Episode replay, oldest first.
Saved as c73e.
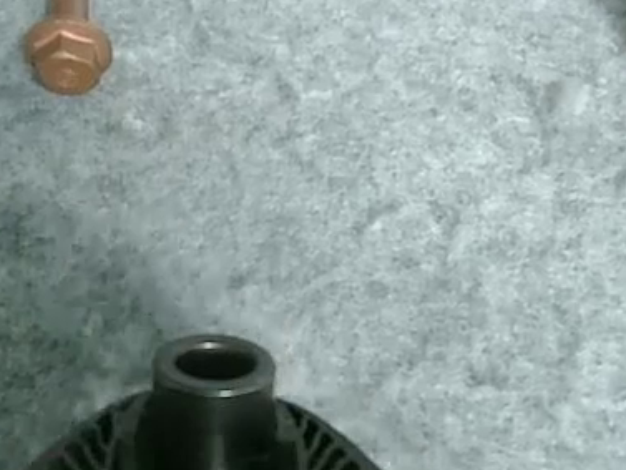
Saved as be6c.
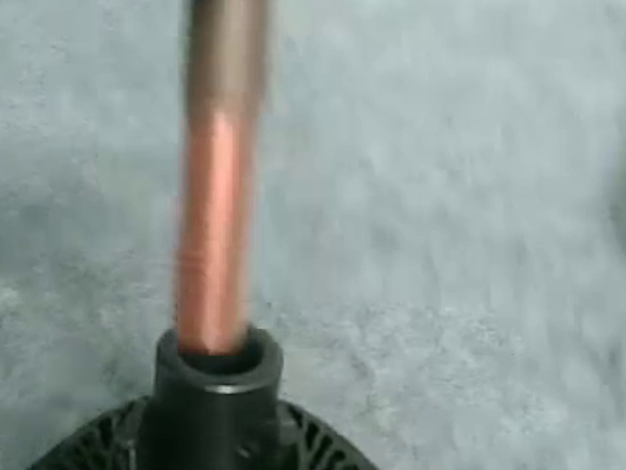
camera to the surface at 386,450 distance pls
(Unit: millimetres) 192 mm
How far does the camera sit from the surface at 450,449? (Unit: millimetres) 194 mm
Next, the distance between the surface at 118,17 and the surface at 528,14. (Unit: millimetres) 184 mm
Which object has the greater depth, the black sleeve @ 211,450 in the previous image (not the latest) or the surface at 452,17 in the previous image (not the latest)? the surface at 452,17 in the previous image (not the latest)
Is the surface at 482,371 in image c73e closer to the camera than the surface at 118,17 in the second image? yep
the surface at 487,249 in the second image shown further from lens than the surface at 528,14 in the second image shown nope
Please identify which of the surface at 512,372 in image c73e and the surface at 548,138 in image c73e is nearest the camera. the surface at 512,372 in image c73e
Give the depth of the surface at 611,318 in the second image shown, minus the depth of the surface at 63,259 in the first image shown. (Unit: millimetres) 65 mm
